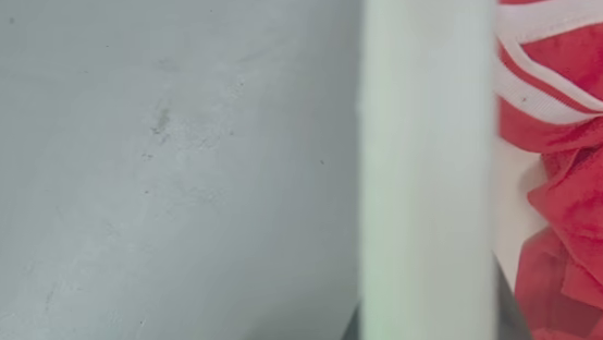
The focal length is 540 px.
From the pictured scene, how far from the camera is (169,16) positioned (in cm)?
42.8

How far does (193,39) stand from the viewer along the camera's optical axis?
1.408ft

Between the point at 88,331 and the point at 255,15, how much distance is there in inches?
11.11

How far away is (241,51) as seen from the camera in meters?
0.429

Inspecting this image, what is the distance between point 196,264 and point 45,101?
0.515 feet

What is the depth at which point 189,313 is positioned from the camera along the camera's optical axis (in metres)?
0.468

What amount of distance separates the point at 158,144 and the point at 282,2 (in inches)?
5.52

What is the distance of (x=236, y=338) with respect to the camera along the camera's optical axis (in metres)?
0.472

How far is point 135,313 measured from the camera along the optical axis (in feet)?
1.540

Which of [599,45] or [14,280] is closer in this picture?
[599,45]

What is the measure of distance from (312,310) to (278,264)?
51 millimetres

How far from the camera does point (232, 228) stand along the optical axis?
45.3 cm

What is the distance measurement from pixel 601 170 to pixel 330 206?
0.902 ft

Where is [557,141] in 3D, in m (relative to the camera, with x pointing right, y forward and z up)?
(0.104, 0.206, 0.013)

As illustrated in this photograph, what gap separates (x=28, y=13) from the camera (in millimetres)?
437

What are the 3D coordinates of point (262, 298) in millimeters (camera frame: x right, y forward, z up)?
(-32, 466, -108)

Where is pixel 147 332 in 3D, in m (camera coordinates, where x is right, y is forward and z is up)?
(-0.122, 0.472, -0.134)

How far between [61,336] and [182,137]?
0.621 ft

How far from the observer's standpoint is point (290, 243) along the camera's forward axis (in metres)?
0.456
